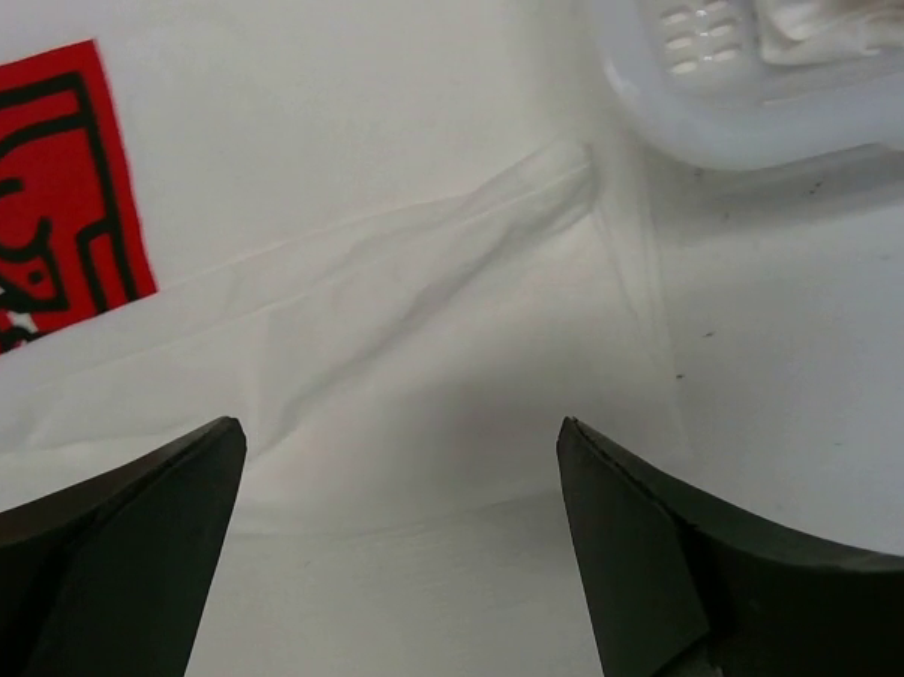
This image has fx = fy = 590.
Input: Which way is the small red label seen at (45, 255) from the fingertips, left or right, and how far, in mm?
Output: left: 175 millimeters
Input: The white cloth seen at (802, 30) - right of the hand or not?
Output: yes
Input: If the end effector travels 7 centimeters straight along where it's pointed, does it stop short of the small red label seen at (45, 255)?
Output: yes
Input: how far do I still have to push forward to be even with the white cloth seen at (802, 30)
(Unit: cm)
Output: 13.0 centimeters
